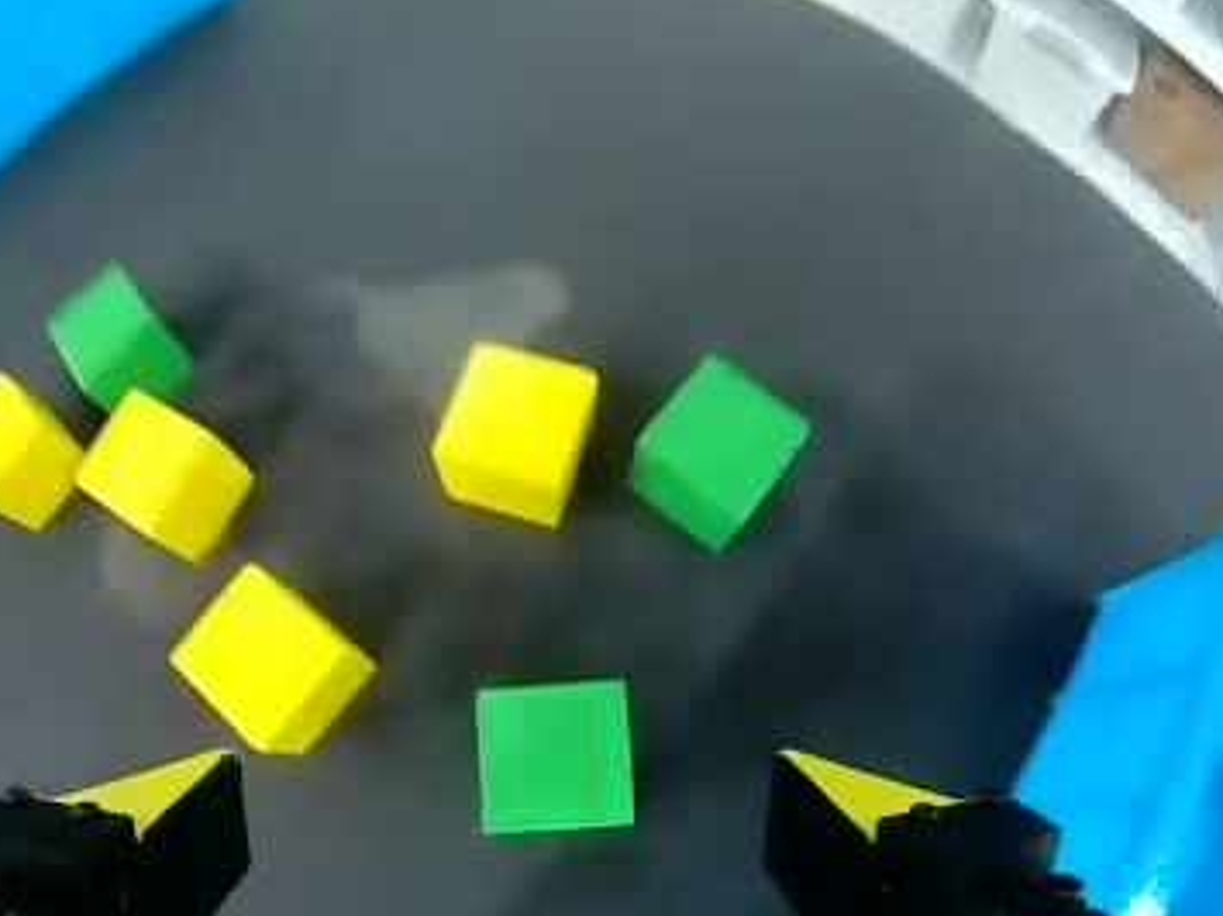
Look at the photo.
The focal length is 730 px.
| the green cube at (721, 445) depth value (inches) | 6.1 |
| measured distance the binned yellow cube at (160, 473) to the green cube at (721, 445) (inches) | 5.2 |
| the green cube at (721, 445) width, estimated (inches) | 1.2 |
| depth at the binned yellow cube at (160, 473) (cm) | 16.0 |
